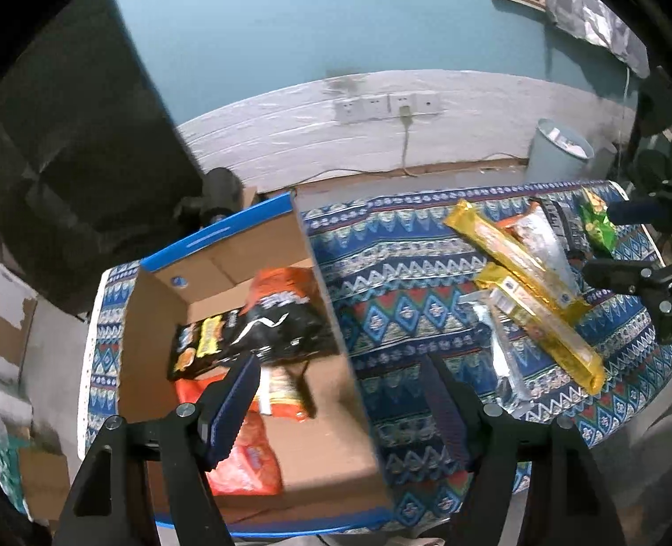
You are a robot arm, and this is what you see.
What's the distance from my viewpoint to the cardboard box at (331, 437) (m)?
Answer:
Approximately 0.239 m
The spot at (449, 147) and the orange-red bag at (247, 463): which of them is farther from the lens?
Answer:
The spot at (449, 147)
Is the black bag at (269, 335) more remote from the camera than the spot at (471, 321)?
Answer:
No
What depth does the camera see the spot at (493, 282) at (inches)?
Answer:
Approximately 11.0 in
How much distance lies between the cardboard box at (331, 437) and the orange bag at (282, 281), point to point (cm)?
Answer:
Approximately 16.2 cm
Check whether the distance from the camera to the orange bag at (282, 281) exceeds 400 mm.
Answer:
No
